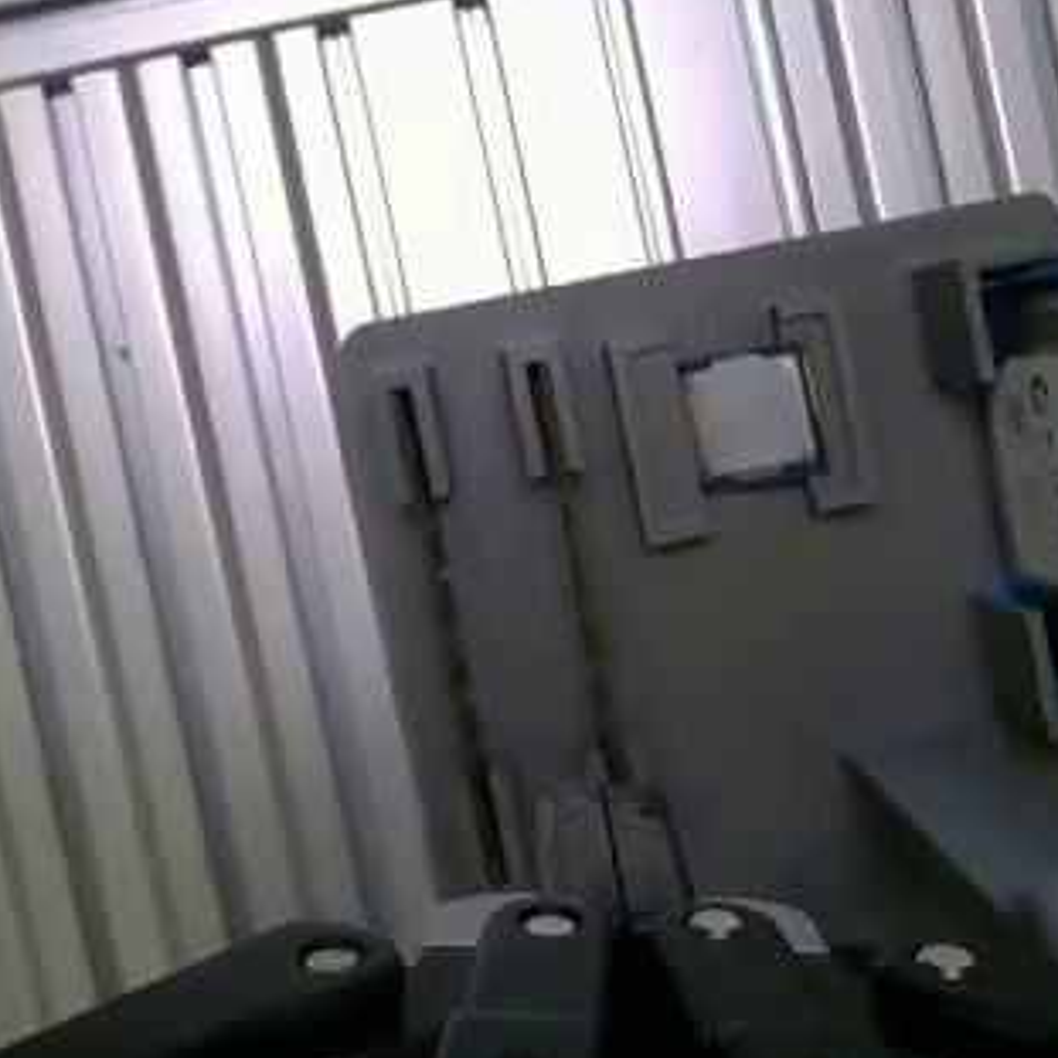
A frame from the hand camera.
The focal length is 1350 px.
grip width for the processor chip:
3.1 cm.
lens-to-processor chip distance:
36.6 cm.
